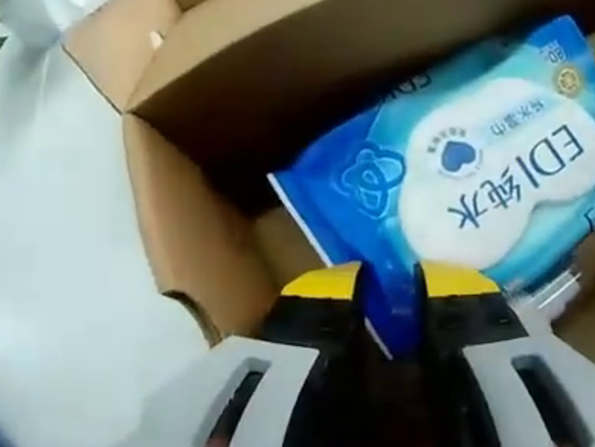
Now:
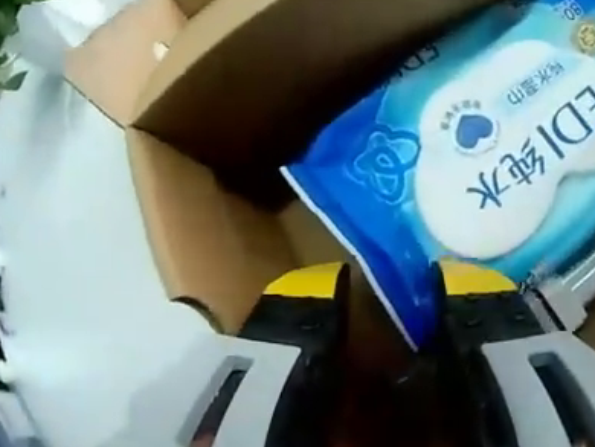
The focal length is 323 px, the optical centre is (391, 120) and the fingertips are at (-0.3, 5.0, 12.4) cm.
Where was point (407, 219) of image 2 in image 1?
[389, 234]
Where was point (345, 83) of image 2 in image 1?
[338, 98]
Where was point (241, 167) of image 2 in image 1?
[229, 169]
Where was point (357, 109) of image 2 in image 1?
[349, 125]
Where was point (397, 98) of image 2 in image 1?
[388, 119]
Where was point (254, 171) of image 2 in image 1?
[240, 175]
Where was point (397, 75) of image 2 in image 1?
[390, 97]
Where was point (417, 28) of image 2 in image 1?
[411, 54]
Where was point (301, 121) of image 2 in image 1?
[291, 130]
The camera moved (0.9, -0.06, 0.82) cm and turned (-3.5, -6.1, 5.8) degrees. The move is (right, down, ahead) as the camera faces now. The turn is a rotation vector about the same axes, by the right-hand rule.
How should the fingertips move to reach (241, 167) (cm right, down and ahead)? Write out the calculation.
In image 1: (229, 169)
Lens distortion: too large to triangulate
Depth by eye ≈ 13.4 cm
Right of the camera ≈ -6.8 cm
Down from the camera ≈ 2.1 cm
From the fingertips = (right, down, depth) − fingertips = (-6.8, 2.1, 13.4) − (-0.3, 5.0, 12.4) = (-6.5, -2.9, 1.0) cm
Between the fingers? no
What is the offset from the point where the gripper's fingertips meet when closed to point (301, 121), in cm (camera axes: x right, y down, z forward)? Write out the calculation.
In image 1: (291, 130)
Lens distortion: small
Without the rotation = (291, 130) rotated by (3.5, 6.1, -5.8) degrees = (328, 118)
Parallax in x = 328 − 301 = 27 px
Pixels from centre = 328 − 391 = -63 px
Depth = (focal length × move right − pixels from centre × move ahead) ÷ parallax = (323 × 0.9 − (-63) × 0.82) ÷ 27 = (290.7 − (-51.66)) ÷ 27 = 342.36 ÷ 27 = 12.7 cm
Right of the camera ≈ -3.7 cm
Down from the camera ≈ 0.0 cm
From the fingertips = (right, down, depth) − fingertips = (-3.7, 0.0, 12.7) − (-0.3, 5.0, 12.4) = (-3.4, -5.0, 0.3) cm
Between the fingers? no
